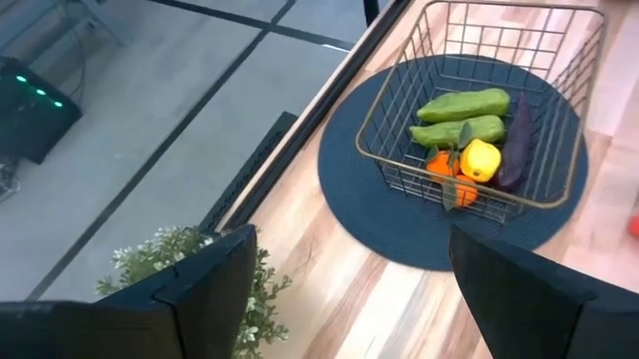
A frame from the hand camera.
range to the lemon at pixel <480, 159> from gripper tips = 36.4cm
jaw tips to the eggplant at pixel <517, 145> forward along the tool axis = 32.7cm
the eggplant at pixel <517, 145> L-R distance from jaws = 25.1cm right
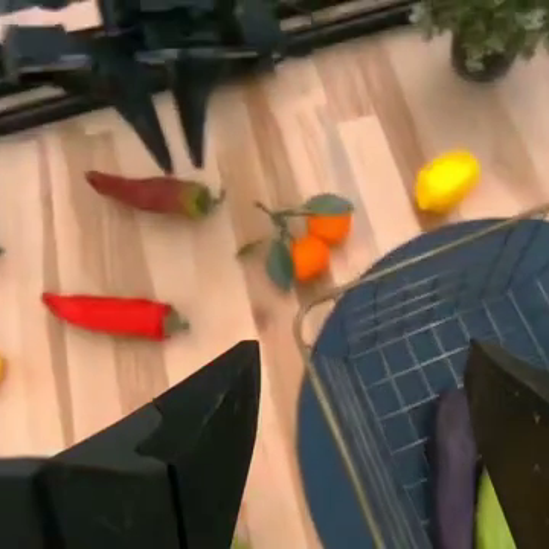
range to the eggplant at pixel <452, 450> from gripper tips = 30.1cm
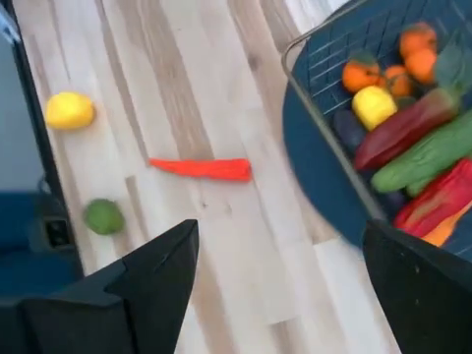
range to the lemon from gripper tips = 30.9cm
